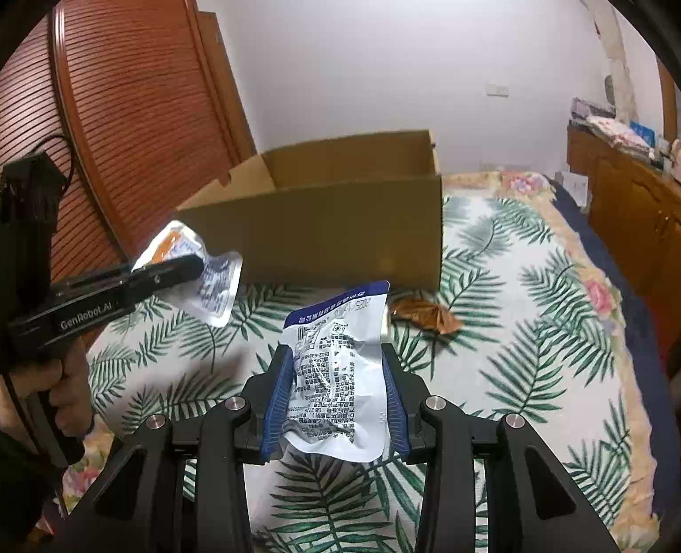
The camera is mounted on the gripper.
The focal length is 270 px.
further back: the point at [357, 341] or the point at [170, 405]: the point at [170, 405]
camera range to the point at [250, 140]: 203.8 cm
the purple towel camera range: no purple towel in this image
